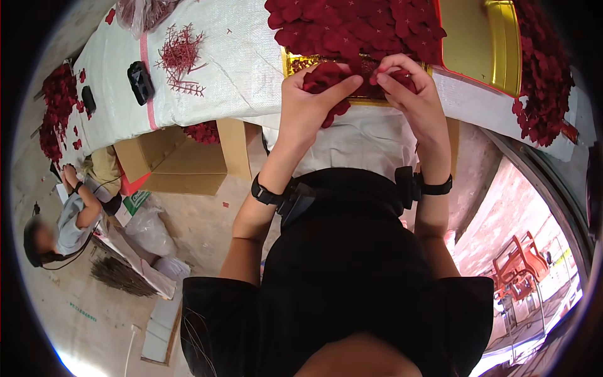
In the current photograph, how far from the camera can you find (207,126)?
2.754 ft

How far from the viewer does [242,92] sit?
29.9 cm

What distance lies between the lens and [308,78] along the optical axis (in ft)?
0.625

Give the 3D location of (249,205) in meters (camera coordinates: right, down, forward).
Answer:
(-0.093, 0.023, 0.305)

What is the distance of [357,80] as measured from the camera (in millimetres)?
187

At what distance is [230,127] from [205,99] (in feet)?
0.847

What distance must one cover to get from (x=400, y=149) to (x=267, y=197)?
0.890 feet

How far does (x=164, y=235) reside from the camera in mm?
1433

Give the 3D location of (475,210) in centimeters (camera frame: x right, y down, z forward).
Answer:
(141.2, 16.5, 116.1)

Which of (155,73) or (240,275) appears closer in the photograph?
(240,275)

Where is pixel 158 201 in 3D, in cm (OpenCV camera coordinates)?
(-133.5, 8.9, 136.4)

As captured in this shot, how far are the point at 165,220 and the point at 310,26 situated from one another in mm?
1956

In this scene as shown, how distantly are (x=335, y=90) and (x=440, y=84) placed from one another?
0.784 ft

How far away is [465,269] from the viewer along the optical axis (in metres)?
1.828

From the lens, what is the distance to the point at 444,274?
0.717 ft

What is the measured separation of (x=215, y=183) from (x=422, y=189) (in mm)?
651

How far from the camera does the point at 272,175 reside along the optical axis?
25.3 cm

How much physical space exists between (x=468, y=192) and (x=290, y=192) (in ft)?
4.879

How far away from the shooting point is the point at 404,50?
0.196 meters
